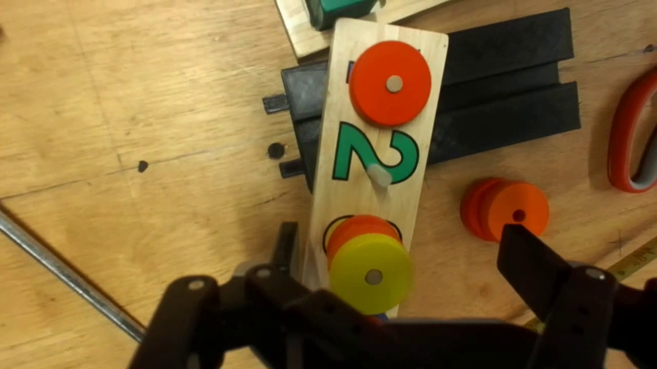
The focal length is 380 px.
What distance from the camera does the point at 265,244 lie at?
21.2 centimetres

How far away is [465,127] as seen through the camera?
7.77 inches

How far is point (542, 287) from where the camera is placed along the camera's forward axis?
12.9 cm

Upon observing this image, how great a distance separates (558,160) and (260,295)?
7.84 inches

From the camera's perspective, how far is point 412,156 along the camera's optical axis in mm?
183

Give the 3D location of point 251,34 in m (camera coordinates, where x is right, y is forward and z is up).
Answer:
(-0.040, 0.193, 0.078)

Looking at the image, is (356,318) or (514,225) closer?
(356,318)

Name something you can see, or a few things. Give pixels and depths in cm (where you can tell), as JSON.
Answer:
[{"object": "yellow ring", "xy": [371, 274]}, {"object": "wooden board", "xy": [366, 201], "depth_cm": 18.5}, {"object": "red ring", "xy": [390, 85]}, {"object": "orange ring", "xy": [362, 224]}]

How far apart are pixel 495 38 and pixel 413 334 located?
0.538 ft

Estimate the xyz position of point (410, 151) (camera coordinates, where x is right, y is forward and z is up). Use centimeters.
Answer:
(3.9, 18.2, 1.7)

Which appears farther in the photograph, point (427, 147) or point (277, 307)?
point (427, 147)

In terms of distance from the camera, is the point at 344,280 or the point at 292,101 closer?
the point at 344,280

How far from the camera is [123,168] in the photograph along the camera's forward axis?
0.197 metres

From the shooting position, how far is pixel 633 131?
212mm

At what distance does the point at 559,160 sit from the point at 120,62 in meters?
0.247

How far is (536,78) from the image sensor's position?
0.207 meters

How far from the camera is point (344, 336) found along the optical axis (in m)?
0.082

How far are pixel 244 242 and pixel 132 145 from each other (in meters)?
0.077
